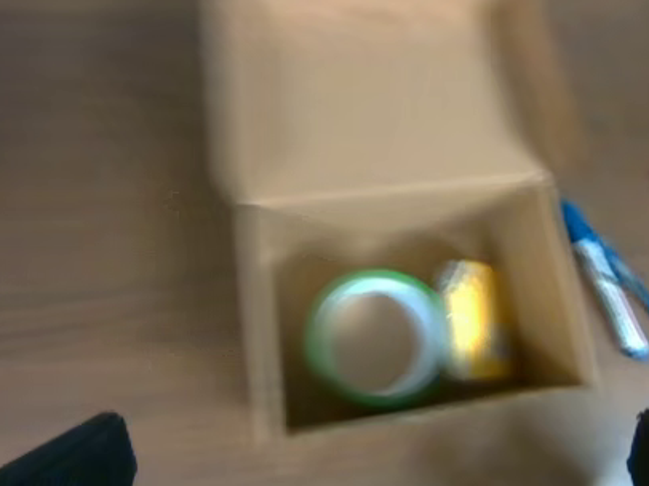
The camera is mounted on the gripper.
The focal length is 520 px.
distance gripper fingertips→the green tape roll at (368, 283)? Measure in mm. Number only. -> 262
